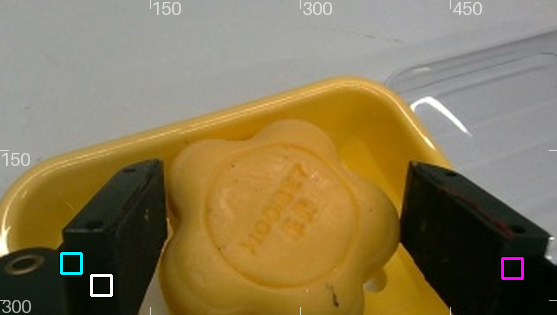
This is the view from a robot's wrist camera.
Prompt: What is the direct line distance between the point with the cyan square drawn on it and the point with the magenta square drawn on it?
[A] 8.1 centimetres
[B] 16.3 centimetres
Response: A

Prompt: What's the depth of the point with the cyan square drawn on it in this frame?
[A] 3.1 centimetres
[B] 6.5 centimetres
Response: B

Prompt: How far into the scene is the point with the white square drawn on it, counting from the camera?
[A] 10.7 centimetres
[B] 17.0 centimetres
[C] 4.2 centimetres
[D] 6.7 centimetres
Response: D

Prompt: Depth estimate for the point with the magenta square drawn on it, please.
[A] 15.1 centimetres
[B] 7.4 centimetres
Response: B

